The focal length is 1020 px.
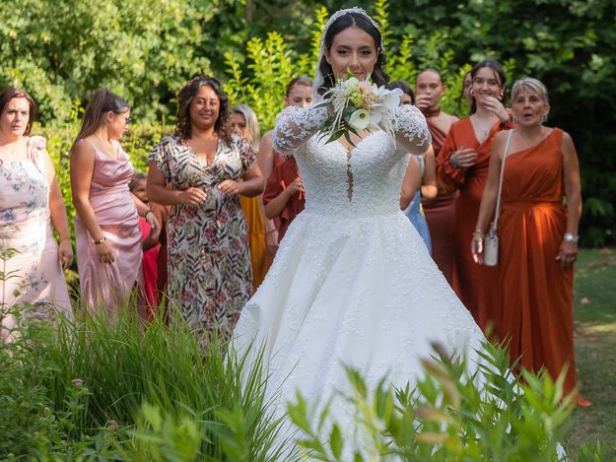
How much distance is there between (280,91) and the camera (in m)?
10.6

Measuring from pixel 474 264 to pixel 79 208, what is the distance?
3015 millimetres

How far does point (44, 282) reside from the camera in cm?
726

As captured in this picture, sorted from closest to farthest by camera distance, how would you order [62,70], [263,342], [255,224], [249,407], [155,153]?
[249,407] < [263,342] < [155,153] < [255,224] < [62,70]

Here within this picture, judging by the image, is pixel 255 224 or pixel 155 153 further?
pixel 255 224

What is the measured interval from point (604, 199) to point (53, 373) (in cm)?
1446

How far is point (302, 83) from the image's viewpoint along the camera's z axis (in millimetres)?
7739

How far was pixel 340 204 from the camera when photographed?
4730 millimetres

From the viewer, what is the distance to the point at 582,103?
16869 millimetres

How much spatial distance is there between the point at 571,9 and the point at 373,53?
1233cm

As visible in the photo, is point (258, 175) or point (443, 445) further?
point (258, 175)

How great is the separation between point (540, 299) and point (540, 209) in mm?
639

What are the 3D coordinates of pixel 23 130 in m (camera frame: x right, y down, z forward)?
(-2.08, -0.73, 7.42)

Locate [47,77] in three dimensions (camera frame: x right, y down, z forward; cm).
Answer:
(-379, -224, 1484)

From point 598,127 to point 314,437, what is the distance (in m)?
16.3

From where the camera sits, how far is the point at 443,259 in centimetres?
808

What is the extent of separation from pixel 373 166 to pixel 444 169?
324 centimetres

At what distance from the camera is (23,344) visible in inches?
164

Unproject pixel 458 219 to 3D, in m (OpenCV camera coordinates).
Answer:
(1.19, -0.09, 8.01)

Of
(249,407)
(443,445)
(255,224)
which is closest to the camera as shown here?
(443,445)

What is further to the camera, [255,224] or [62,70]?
[62,70]

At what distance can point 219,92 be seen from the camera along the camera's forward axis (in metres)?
7.20

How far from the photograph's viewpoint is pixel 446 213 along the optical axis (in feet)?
26.9
